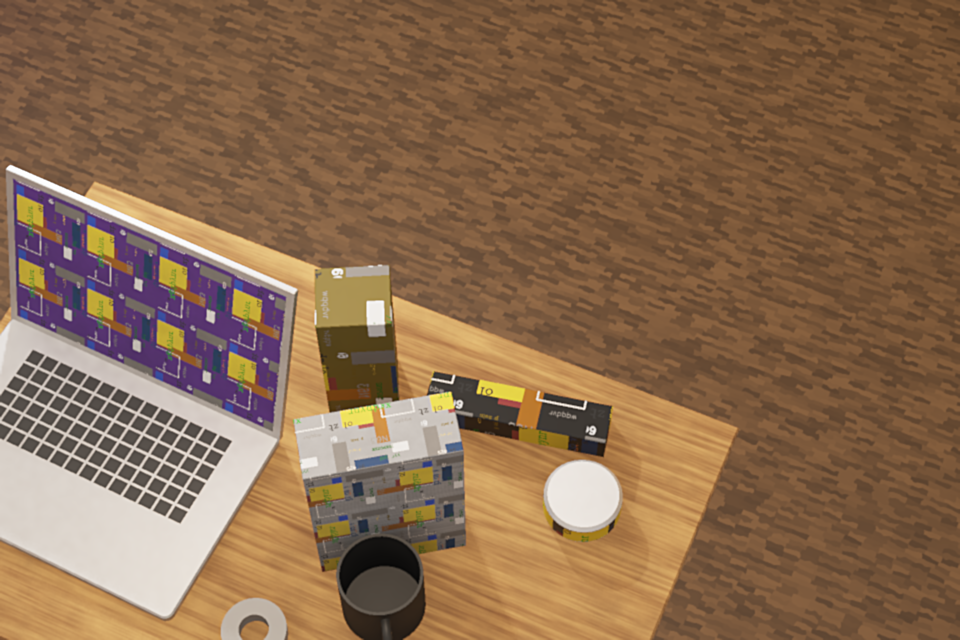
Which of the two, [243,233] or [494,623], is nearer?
[494,623]

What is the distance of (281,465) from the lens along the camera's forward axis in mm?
1962

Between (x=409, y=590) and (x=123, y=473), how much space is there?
34.3 cm

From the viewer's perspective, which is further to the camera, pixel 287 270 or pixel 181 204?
pixel 181 204

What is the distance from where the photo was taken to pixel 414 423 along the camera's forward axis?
1727 mm

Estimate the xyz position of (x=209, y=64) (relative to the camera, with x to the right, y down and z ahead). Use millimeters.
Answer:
(-518, -489, 3394)

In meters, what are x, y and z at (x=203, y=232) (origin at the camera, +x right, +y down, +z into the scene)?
(-0.330, -0.105, 2.118)

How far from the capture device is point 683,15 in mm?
3451

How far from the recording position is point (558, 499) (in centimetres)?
190.2

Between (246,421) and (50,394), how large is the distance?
0.743 feet

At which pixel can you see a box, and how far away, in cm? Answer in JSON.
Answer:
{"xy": [526, 414], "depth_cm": 195.2}

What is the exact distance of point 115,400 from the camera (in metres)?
1.989

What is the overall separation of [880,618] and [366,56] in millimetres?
1424

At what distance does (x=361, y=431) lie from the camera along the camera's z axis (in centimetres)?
172.3

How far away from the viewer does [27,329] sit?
2.037 metres

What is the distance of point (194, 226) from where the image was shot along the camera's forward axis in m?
2.122

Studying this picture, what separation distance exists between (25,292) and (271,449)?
0.336 m
